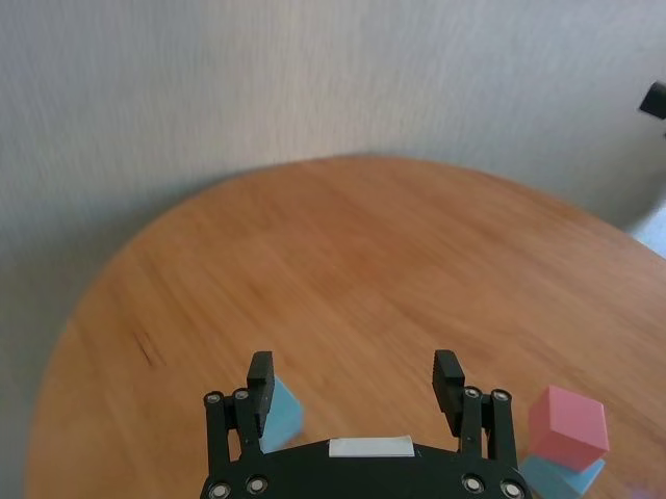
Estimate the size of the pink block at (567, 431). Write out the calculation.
True span ≈ 4.1 cm
Opposite edges: (556, 463), (581, 396)
Span in the image = sqrt((581 - 556)^2 + (463 - 396)^2) = 72 px
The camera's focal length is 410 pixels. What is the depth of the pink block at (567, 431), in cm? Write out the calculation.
Distance = focal length * true span / span in the image = 410 * 4.1 / 72 = 23.3 cm
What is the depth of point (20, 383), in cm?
58.8
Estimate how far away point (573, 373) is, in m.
0.322
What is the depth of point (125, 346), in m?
0.312
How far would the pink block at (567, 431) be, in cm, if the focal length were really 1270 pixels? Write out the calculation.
Distance = focal length * true span / span in the image = 1270 * 4.1 / 72 = 72.3 cm
